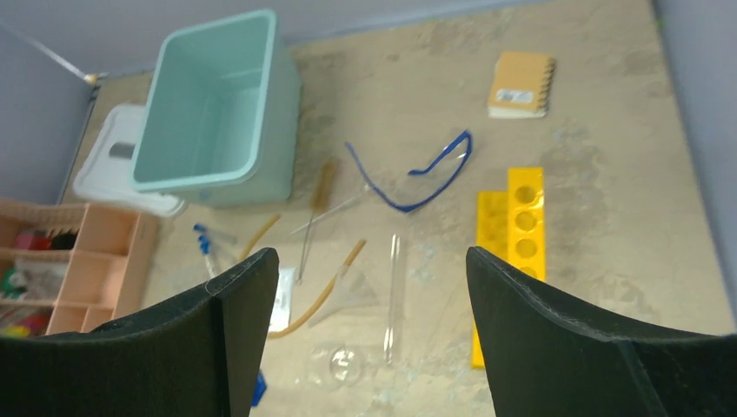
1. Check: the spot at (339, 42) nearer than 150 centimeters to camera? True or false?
true
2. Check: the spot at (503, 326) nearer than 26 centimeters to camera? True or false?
true
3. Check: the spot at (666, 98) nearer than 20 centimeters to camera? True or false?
false
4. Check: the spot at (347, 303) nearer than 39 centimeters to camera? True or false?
false
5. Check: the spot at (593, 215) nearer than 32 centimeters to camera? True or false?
false
